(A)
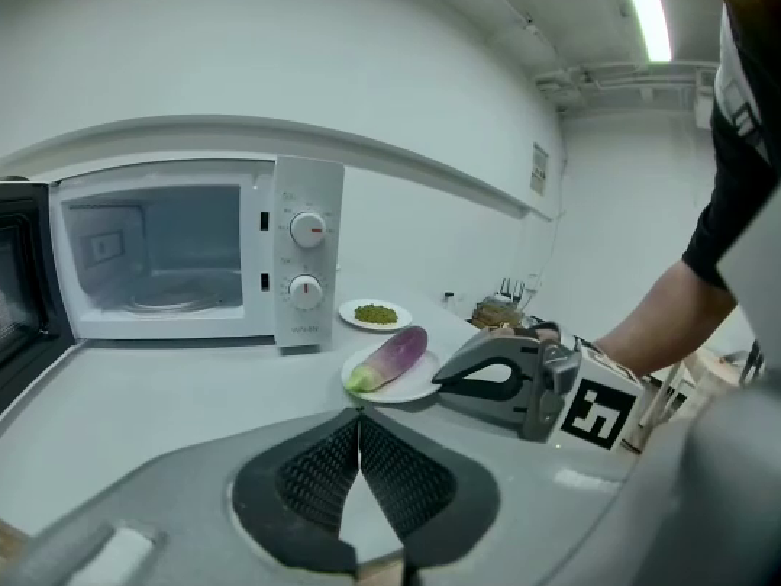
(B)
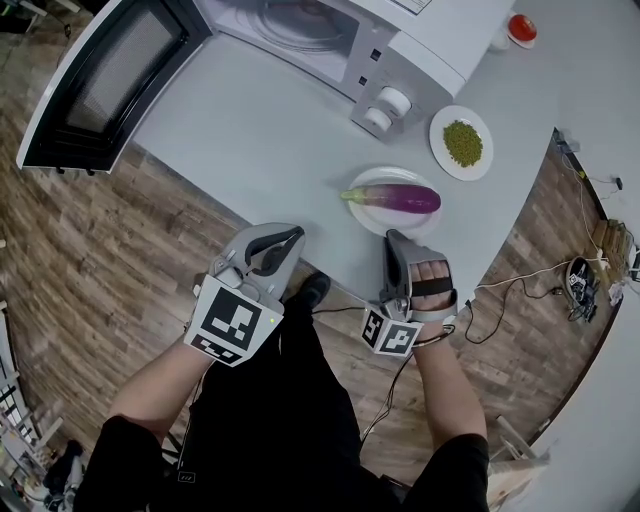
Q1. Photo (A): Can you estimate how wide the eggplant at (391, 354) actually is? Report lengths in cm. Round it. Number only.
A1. 4

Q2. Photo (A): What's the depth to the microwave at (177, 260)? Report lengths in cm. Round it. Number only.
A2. 44

